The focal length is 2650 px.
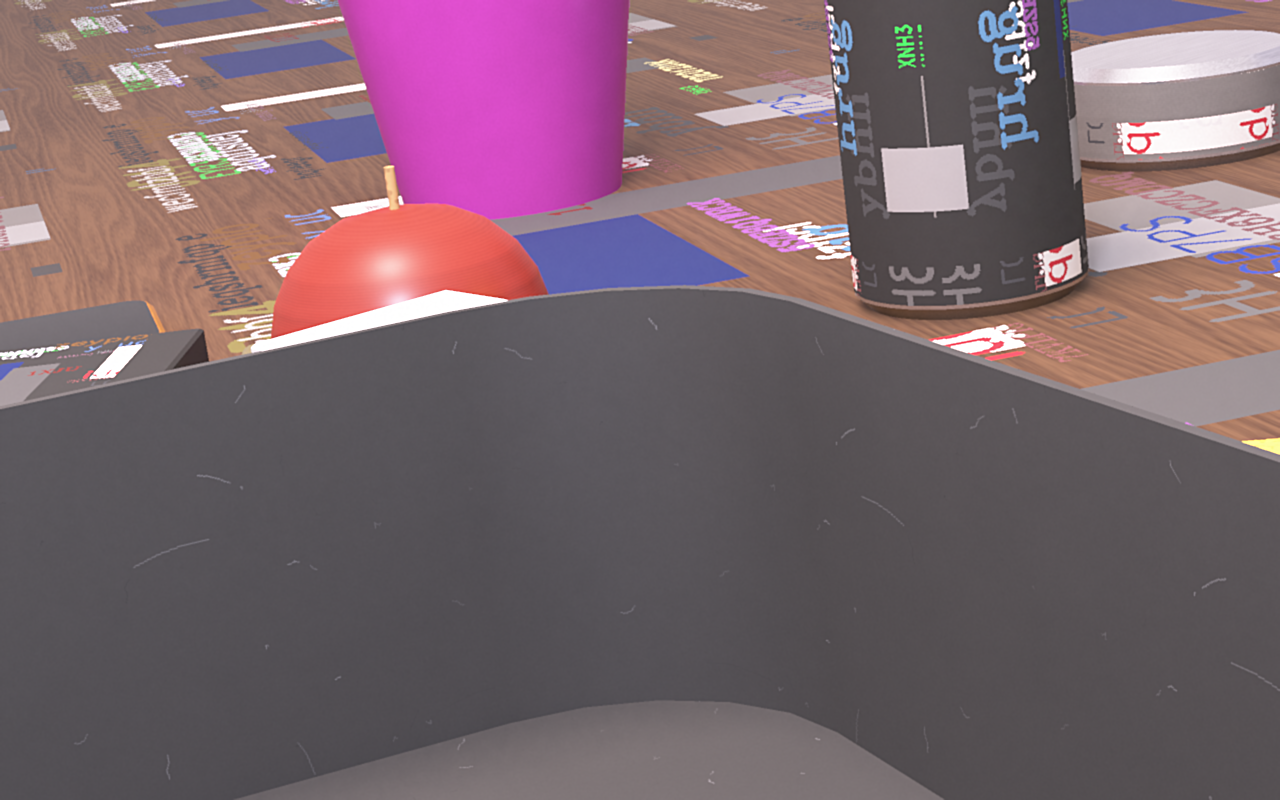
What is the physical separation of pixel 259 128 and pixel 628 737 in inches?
33.59

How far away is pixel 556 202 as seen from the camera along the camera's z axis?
958mm

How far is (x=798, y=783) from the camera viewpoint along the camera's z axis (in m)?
0.424

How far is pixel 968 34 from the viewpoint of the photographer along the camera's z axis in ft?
2.296

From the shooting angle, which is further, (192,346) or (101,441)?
(192,346)

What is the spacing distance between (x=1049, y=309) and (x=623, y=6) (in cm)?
29.2

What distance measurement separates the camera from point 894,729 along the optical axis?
422 millimetres

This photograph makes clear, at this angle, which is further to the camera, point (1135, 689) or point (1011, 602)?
point (1011, 602)

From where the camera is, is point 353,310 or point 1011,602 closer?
point 1011,602

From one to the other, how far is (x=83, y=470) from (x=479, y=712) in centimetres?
8.3

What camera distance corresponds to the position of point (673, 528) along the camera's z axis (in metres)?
0.456

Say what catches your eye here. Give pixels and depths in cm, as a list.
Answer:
- can (1178,100): 88.0 cm

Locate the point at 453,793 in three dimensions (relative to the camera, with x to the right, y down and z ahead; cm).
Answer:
(-3.1, 6.5, 43.7)

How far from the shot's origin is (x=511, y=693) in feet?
1.522

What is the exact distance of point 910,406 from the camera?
15.49 inches

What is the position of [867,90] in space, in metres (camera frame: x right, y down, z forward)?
(0.061, -0.083, 0.715)

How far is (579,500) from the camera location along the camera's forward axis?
0.458 m

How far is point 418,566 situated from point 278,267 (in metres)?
0.480
